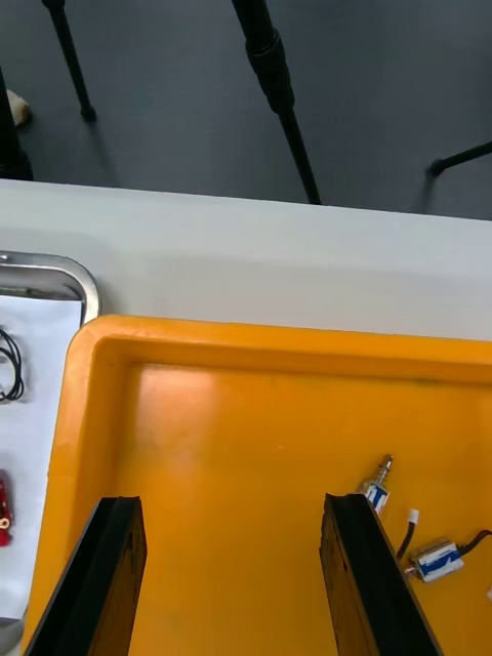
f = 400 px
Could you tell me how far apart pixel (87,69) and the yellow bin seen at (236,431) really are, in meters?
Answer:
1.291 meters
Could you tell me how far apart pixel (249,124) and pixel (141,627) really are, in meters?
Answer:
1.171 meters
Could you tell me how far apart pixel (338,100) and pixel (192,337) really are, in meters?
Answer:
1.181 meters
Could you tell me how far apart pixel (74,78) and pixel (48,127) really are, in meters?
Answer:
0.174 meters
Camera-wise, pixel (192,337) or the yellow bin seen at (236,431), which is closer?
Answer:
Pixel (192,337)
What is the depth value of pixel (249,124), in meters?
Answer:
1.149 meters
Where along the depth axis is pixel (87,69), counting from the camera, in meters?
Answer:
1.185 meters
